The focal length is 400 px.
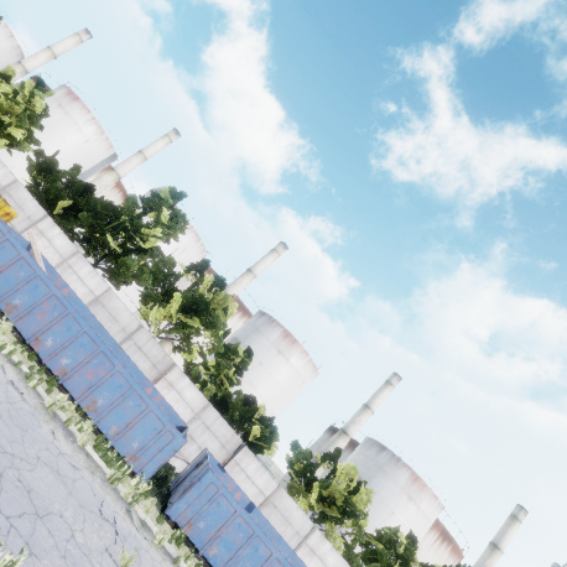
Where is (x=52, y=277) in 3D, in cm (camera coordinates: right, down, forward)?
(-1167, -29, 1924)

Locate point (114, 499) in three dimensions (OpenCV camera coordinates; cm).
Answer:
(-513, 648, 1186)

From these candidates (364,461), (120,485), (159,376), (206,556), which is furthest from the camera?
(364,461)

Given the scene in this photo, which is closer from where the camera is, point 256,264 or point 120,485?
point 120,485

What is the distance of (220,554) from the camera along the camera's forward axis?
1459 centimetres

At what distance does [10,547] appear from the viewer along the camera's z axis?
6.58m

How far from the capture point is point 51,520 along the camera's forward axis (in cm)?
819

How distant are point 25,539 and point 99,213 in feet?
66.4

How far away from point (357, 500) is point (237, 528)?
12.9 metres

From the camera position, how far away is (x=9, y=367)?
11.9 metres

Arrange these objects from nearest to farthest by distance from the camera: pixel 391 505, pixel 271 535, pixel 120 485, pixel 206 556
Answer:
pixel 120 485 < pixel 206 556 < pixel 271 535 < pixel 391 505

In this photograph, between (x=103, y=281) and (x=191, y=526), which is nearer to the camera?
(x=191, y=526)

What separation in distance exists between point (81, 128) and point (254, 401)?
5005 cm

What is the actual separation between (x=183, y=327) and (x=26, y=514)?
56.5 ft

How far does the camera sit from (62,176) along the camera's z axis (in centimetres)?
2730

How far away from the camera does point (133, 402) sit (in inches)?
590

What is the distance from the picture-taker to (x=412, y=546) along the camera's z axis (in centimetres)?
2754

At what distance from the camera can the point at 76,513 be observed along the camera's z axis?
930 cm

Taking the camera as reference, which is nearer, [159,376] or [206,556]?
[206,556]

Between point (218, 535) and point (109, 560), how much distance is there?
21.0ft

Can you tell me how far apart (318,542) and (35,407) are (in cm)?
1722

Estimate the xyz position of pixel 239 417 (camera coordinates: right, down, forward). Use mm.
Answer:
(-3077, 8997, 26840)

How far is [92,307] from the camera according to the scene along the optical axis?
21818 millimetres
